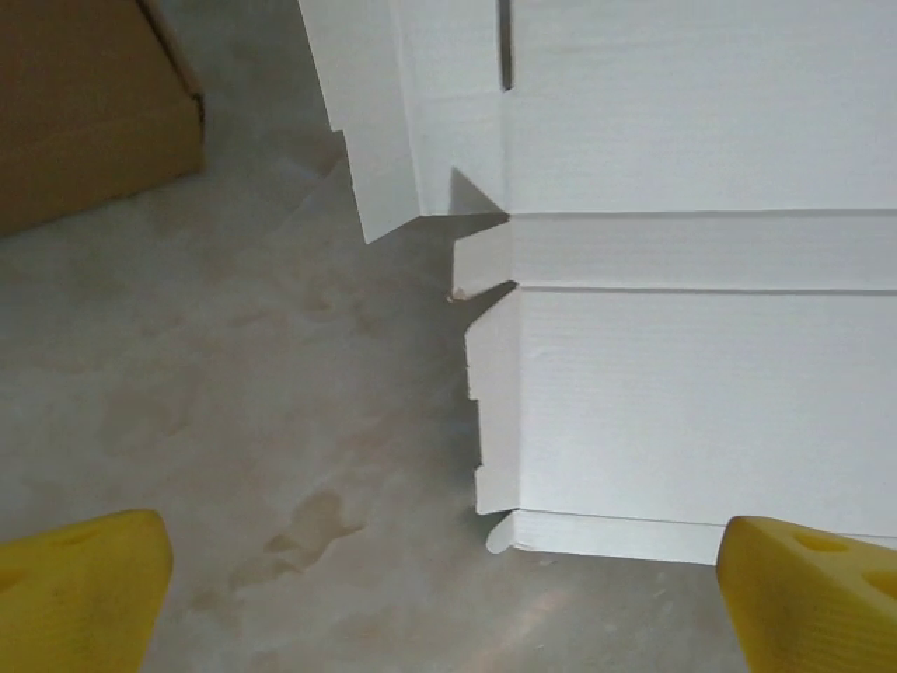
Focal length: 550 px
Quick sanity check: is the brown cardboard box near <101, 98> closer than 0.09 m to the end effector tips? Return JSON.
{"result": false}
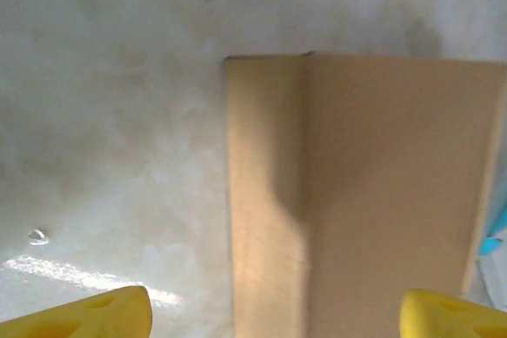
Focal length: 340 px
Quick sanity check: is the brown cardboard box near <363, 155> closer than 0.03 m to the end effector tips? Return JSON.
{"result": false}
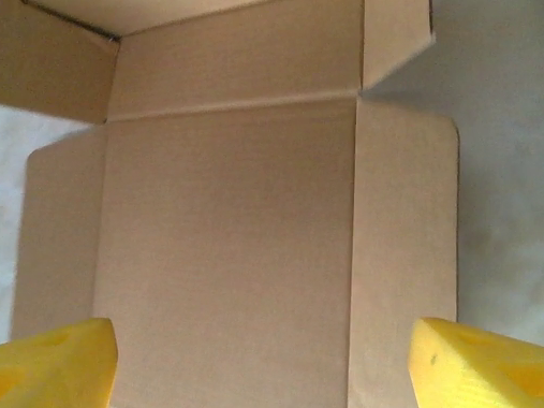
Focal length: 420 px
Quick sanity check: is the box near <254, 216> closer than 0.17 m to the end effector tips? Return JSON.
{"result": true}
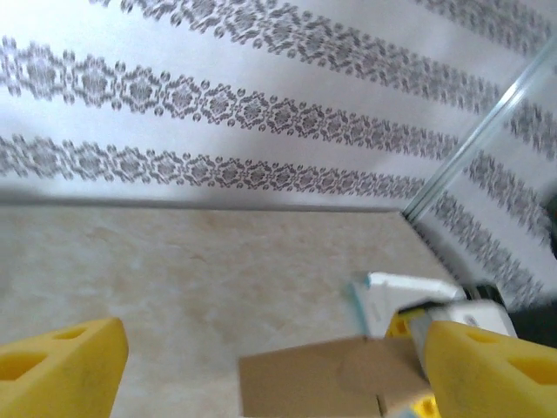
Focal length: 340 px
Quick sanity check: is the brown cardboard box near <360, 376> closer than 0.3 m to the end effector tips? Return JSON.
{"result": true}
